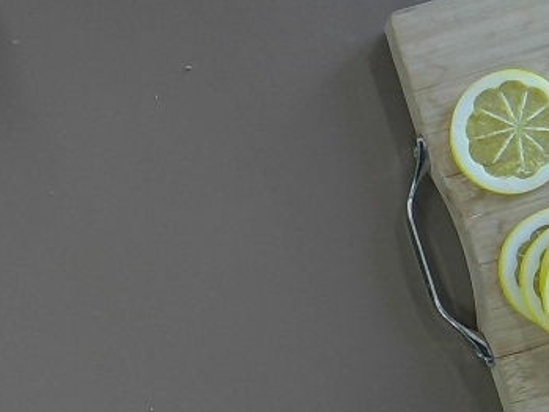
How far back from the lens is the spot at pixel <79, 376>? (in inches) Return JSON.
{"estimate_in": 14.2}
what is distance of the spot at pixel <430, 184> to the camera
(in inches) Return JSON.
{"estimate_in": 14.8}
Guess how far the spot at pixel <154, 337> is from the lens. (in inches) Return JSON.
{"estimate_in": 14.4}
